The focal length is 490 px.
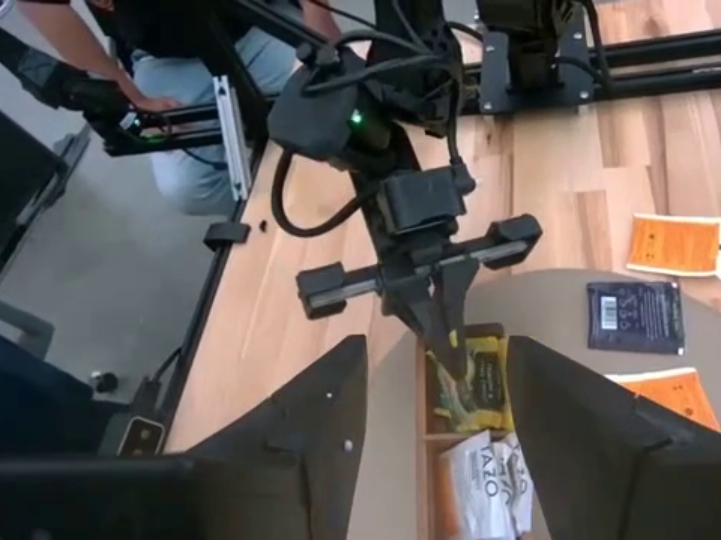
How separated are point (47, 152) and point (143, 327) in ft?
3.663

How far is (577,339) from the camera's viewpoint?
412 millimetres

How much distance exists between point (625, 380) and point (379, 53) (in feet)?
1.059

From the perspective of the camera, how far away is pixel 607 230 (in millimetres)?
457

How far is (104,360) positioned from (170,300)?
28.6 cm

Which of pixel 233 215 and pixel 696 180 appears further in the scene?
pixel 233 215

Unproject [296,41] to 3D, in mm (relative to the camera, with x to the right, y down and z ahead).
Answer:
(-69, -253, 542)

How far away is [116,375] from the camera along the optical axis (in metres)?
1.638

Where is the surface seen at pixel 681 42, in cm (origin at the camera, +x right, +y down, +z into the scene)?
(36.4, -25.8, 52.2)

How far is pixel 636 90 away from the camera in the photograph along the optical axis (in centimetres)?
52.2

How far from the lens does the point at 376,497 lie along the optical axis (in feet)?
1.314

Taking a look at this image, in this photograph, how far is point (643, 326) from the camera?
395 millimetres

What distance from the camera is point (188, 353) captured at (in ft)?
1.778

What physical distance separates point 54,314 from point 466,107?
6.075 feet

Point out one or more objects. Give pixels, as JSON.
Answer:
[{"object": "seated person", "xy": [185, 90]}]

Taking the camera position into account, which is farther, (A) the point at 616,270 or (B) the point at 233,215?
(B) the point at 233,215

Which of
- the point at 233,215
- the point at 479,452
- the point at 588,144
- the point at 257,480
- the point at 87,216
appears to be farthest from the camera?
the point at 87,216

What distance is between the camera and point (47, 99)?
2.180 feet
